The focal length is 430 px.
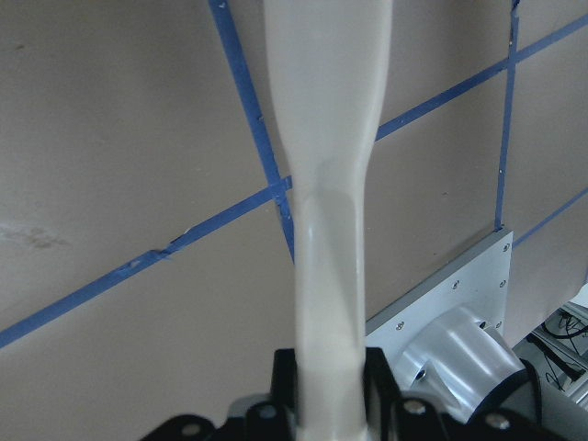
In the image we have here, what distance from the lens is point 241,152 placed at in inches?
10.59

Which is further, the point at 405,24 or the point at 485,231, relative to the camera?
the point at 485,231

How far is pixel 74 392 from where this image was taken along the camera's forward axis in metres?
0.285

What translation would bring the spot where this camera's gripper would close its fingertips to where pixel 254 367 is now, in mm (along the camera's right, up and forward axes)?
(-48, -70, 213)

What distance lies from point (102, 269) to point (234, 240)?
0.086 metres

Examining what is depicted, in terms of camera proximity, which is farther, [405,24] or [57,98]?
[405,24]

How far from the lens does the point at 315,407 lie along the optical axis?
0.464 ft

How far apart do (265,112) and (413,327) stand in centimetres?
31.4

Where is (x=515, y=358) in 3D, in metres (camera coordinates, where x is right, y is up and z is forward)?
(0.237, -0.149, 0.460)

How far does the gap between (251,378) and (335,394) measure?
0.844 ft

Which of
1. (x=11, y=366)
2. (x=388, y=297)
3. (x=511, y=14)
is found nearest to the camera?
(x=11, y=366)

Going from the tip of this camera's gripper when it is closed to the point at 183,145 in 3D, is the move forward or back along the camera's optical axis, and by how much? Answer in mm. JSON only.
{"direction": "forward", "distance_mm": 87}

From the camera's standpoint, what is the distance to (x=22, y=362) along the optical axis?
0.255 meters

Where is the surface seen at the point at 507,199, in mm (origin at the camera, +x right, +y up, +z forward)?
(237, 23, 478)

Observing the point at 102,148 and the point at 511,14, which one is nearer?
the point at 102,148

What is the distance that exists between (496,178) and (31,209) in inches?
16.32

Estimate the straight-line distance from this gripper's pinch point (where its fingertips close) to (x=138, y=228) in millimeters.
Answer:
152

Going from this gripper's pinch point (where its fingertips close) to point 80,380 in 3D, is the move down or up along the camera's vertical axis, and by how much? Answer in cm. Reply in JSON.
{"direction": "down", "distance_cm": 4.9}

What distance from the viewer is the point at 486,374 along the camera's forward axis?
442 millimetres

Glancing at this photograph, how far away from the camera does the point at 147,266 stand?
271mm

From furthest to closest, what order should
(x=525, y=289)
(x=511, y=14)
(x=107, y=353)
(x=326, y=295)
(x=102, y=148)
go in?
(x=525, y=289), (x=511, y=14), (x=107, y=353), (x=102, y=148), (x=326, y=295)

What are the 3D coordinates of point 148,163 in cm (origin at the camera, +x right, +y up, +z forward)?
(-8.3, 3.2, 24.0)

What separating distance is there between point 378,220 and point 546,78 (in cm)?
22.2

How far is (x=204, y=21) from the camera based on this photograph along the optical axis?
0.222 metres

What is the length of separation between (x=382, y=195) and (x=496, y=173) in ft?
0.522

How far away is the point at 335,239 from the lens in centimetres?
14.0

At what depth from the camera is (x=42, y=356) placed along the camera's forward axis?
0.856 feet
